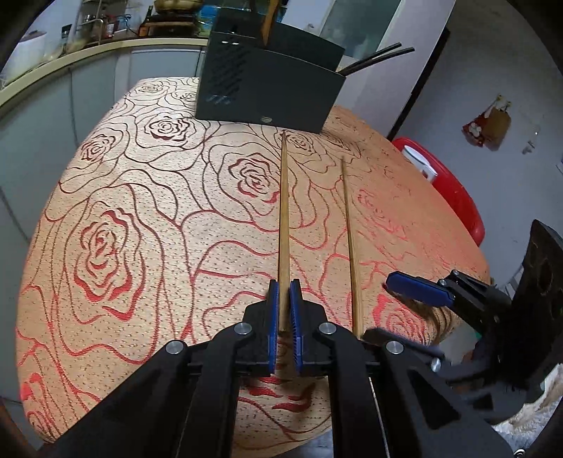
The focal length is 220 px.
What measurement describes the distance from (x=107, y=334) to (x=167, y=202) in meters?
0.104

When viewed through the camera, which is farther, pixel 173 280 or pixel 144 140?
pixel 144 140

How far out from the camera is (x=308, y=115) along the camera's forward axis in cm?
30.5

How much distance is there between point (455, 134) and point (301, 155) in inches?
85.24

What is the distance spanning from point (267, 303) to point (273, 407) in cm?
5.6

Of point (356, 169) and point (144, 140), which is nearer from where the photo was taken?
point (144, 140)

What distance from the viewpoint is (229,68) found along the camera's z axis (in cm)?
20.8

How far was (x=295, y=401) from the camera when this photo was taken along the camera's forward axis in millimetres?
88

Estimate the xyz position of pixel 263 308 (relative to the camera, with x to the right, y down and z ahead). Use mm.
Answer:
(-8, 33, 93)

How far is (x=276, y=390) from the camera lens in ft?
0.296

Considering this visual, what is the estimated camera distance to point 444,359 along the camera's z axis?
0.080 meters

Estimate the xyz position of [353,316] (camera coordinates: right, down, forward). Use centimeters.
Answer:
(5.0, 5.7, 13.6)

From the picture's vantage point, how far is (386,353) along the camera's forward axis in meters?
0.062

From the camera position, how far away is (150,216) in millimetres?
135

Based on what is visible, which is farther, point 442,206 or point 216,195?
point 442,206

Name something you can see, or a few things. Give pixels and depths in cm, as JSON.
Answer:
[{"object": "dark holder", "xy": [267, 88], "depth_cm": 24.8}, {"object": "rose-patterned bench", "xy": [141, 218], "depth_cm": 13.0}]

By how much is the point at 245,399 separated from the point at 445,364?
0.361ft

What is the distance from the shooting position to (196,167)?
0.606 feet
